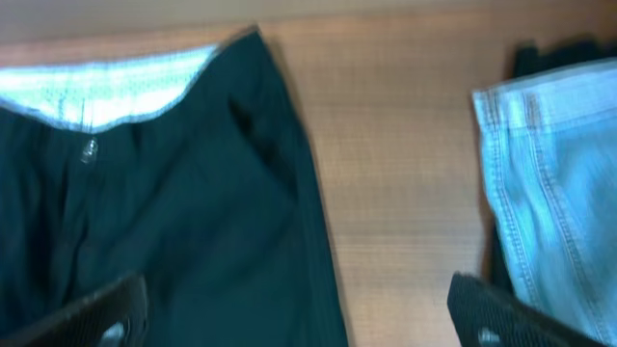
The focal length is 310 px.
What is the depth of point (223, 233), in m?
0.304
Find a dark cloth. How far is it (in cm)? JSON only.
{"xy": [172, 198], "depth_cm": 31.0}
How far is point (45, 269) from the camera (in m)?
0.300
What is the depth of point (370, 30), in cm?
33.4
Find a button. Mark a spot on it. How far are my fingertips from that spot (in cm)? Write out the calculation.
Where the fingertips would meet: pixel (304, 287), depth: about 9.5 cm
Button: pixel (91, 148), depth: about 32.7 cm
Ahead = object depth - fingertip depth = 32.7 - 9.5 = 23.2 cm
Right of the fingertips: about -22.6 cm
Down from the fingertips: about -6.0 cm
Distance = sqrt(ahead^2 + right^2 + down^2) = sqrt(23.2^2 + (-22.6)^2 + (-6.0)^2) = 32.9 cm
